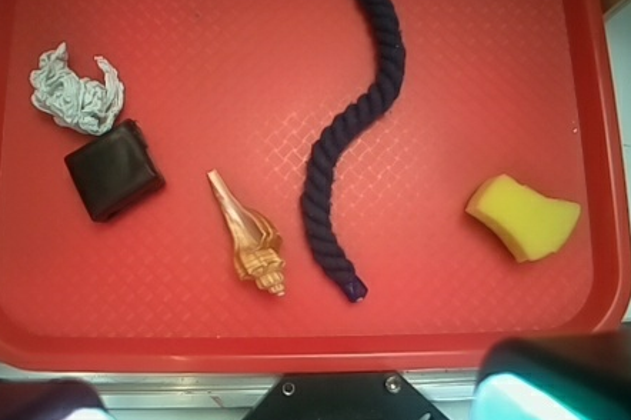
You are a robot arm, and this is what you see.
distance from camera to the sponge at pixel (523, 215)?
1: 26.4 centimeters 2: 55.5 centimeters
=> 1: 26.4 centimeters
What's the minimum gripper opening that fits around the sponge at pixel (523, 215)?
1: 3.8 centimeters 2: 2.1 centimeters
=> 1: 3.8 centimeters
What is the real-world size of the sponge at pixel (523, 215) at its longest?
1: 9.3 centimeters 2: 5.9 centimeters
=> 2: 5.9 centimeters
